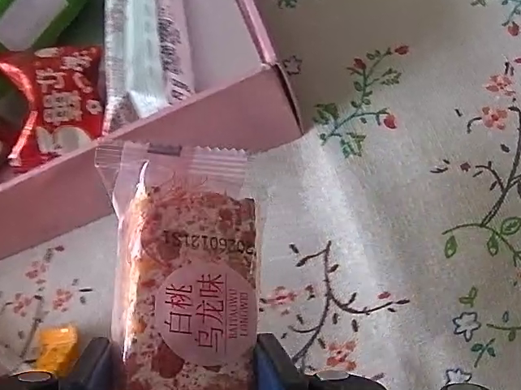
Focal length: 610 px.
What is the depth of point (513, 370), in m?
0.158
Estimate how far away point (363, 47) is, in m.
0.227
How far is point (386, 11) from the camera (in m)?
0.229
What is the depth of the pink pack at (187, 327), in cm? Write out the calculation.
Real size ≈ 3.1 cm
Endpoints: (113, 326), (257, 329)
Apparent size = √((257 - 113)² + (329 - 326)²) = 144 px
Distance = focal length × real size / apparent size = 610 × 3.1 / 144 = 13.1 cm
